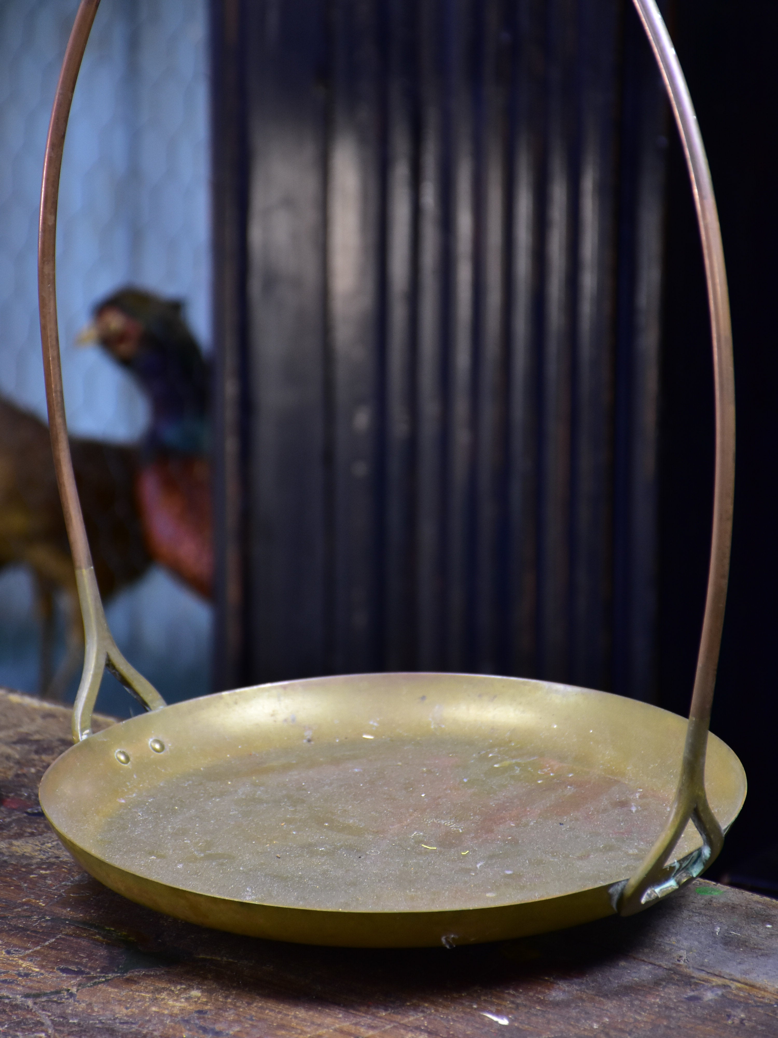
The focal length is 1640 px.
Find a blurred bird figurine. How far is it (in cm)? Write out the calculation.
Location: (171, 428)
Opposite edges: (140, 291), (202, 594)
Size in the image = √((202 - 140)² + (594 - 291)²) = 309 px
Actual size ≈ 25.0 cm
Distance = focal length · actual size / size in the image = 1640 · 25.0 / 309 = 132.7 cm
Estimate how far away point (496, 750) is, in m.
0.652
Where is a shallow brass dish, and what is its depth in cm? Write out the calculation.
Location: (383, 809)
Opposite edges: (46, 814), (741, 793)
Size in the image = √((741 - 46)² + (814 - 793)²) = 695 px
Actual size ≈ 26.0 cm
Distance = focal length · actual size / size in the image = 1640 · 26.0 / 695 = 61.4 cm
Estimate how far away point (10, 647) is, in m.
1.444
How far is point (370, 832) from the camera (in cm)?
60.1
